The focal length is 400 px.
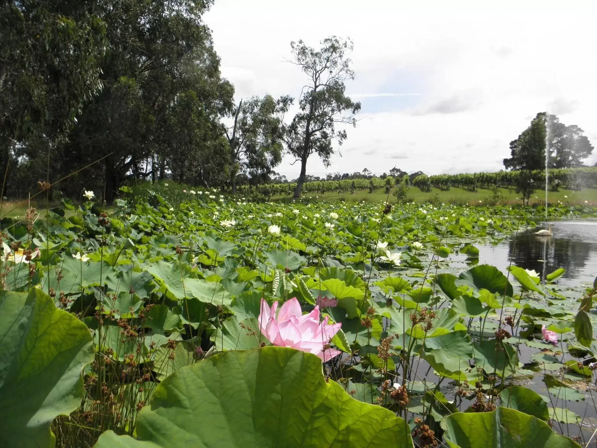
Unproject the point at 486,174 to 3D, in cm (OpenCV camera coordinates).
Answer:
(1752, -459, 3719)

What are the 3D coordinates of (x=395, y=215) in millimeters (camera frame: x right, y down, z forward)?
(2060, -177, 8461)

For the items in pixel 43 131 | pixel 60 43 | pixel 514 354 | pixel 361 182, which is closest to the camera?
pixel 514 354

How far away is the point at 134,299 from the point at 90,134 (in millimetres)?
11425

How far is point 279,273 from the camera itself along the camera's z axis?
1.37m

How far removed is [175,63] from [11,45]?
6913 mm

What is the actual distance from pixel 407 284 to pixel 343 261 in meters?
1.31

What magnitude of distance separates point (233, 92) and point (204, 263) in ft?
47.8

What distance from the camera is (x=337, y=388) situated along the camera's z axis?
46cm

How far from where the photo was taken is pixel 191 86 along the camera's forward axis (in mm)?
11750

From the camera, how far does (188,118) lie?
11445 mm

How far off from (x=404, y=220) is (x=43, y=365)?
7.29m

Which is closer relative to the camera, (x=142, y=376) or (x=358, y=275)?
(x=142, y=376)

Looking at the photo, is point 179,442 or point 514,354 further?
point 514,354

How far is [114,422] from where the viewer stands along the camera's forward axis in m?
0.85

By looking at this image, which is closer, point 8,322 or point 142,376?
point 8,322

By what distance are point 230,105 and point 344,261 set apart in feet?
46.5

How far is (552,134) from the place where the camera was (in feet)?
148

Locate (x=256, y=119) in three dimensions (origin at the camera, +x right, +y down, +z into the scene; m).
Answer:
(-2.33, -5.76, 22.00)

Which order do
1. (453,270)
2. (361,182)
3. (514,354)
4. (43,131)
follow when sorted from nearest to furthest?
(514,354)
(453,270)
(43,131)
(361,182)

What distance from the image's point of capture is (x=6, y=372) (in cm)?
57

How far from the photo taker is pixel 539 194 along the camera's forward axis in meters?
25.7

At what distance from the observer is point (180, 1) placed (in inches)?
432
